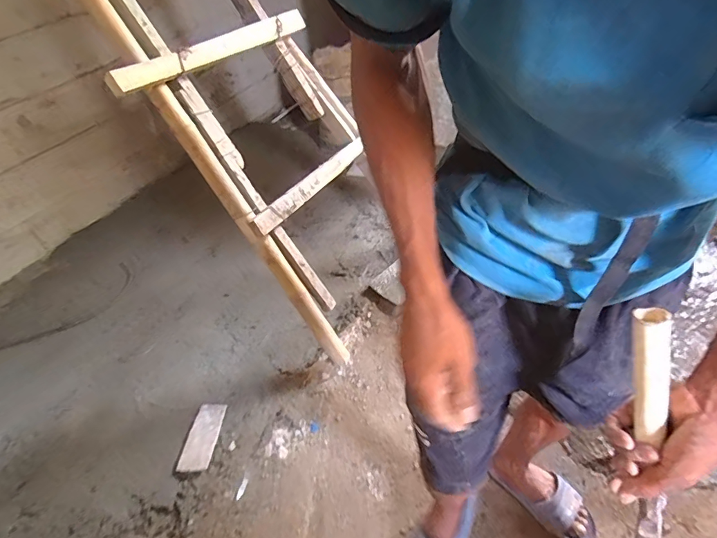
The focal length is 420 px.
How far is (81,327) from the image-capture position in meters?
1.64

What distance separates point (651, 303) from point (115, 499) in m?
1.31

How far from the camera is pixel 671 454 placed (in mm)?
389

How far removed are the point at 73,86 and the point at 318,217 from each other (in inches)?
49.56

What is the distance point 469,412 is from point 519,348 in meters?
0.16

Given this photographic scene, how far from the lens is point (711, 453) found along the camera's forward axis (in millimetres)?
368

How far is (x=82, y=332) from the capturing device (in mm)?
1610

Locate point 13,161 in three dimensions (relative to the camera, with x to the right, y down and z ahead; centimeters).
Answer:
(-147.6, -46.0, 180.4)

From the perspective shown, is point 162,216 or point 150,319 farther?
point 162,216

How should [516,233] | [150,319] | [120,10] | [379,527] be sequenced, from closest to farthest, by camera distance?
[516,233], [379,527], [120,10], [150,319]

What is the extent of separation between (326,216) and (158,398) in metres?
1.06

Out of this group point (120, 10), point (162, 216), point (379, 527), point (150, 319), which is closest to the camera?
point (379, 527)

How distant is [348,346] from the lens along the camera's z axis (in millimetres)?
1414

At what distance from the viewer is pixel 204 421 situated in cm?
125.3

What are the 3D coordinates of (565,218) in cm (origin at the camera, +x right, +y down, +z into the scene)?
(20.6, -5.0, 41.9)

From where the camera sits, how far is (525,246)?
0.46 metres

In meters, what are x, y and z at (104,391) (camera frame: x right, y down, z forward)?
(-0.836, 0.403, 1.385)

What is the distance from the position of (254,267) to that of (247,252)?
116 mm

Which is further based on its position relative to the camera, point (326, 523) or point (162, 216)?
point (162, 216)

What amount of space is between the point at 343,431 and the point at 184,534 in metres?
0.46

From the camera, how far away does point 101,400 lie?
135.8cm

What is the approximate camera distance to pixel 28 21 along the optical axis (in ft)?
5.53

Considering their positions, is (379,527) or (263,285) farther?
(263,285)
